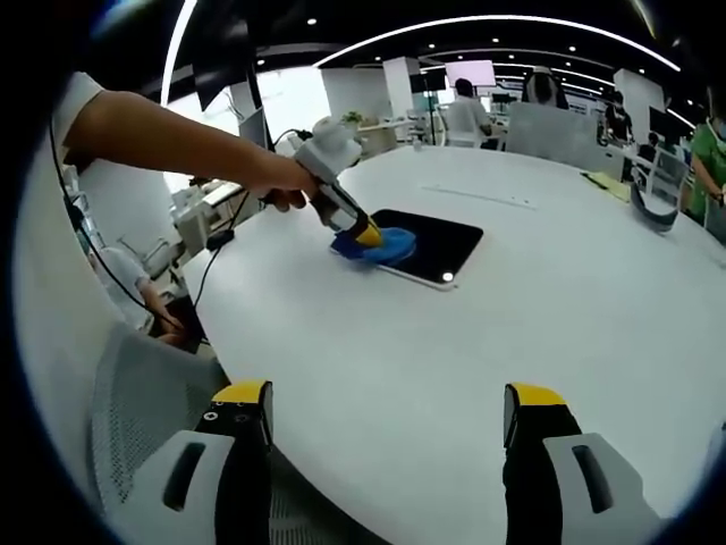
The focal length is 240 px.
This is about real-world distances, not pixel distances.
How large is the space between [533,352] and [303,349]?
9.86 inches

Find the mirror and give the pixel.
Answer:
(437, 250)

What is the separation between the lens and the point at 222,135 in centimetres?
19.7

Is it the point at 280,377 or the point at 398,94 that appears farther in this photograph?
the point at 398,94

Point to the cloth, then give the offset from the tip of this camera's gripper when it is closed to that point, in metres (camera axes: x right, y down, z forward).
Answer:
[383, 245], offset (0.002, -0.101, 0.219)

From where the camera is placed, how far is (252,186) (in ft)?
0.833

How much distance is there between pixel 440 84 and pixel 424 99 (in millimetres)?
864

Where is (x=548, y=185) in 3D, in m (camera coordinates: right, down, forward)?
(0.485, -0.256, 0.502)

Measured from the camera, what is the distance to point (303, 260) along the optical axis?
41.0 cm

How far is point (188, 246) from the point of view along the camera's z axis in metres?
1.699

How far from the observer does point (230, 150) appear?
206 millimetres

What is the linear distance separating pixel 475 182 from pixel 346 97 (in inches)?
206.30

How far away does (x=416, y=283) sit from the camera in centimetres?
30.8

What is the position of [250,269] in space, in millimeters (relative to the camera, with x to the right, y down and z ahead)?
(-247, -15, 431)

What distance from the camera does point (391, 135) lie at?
421.5 centimetres

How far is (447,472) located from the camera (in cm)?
13.3

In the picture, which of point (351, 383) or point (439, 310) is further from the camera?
point (439, 310)

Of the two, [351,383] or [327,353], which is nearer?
[351,383]
